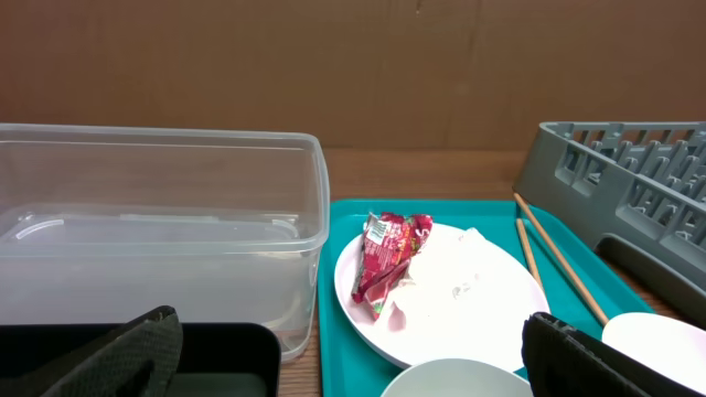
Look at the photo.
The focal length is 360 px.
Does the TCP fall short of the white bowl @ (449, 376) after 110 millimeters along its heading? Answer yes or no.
no
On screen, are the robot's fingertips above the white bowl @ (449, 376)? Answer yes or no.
Yes.
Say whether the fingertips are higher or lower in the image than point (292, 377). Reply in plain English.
In the image, the fingertips appear higher than point (292, 377).
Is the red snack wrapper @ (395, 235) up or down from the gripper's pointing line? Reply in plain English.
The gripper should go down.
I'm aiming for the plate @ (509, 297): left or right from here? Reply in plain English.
Right, no doubt.
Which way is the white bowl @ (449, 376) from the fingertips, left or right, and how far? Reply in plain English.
59 millimeters right.
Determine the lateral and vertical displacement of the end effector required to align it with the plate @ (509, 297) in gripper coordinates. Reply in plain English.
It's 144 millimeters right and 154 millimeters down in the gripper's frame.
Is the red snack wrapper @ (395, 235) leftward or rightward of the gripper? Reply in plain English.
Right, that's it.
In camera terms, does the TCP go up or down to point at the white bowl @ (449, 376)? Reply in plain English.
The gripper should go down.
